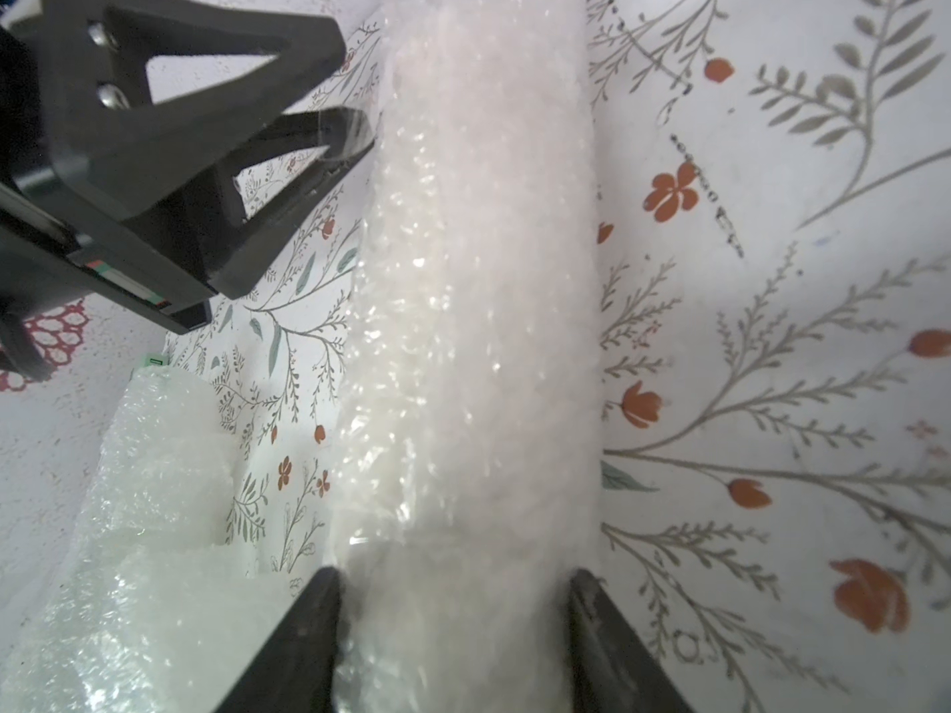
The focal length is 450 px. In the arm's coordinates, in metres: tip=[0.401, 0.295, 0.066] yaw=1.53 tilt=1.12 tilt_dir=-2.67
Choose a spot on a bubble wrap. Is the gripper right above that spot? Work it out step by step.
Bubble wrap: at (435, 485)
Going straight down, the gripper lands at: (578, 593)
Gap right in the picture ~ 0.005 m (measured parallel to the ground, though from here the point appears left of the landing spot)
Gap up in the picture ~ 0.019 m
Picture right, in the arm's axes = (cos(yaw), sin(yaw)) = (cos(1.53), sin(1.53)) = (0.041, 0.999)
Picture up, in the arm's axes = (-sin(yaw), cos(yaw)) = (-0.999, 0.041)
Move = gap right * picture right + gap up * picture up = 0.005 * (0.041, 0.999) + 0.019 * (-0.999, 0.041) = (-0.019, 0.006) m
Target = tip + move = (0.401, 0.295) + (-0.019, 0.006) = (0.382, 0.301) m
Length of the move = sqrt((-0.019)**2 + 0.006**2) = 0.01992 m
Lined up (within 0.02 m)? 0.01992 < 0.02, so yes
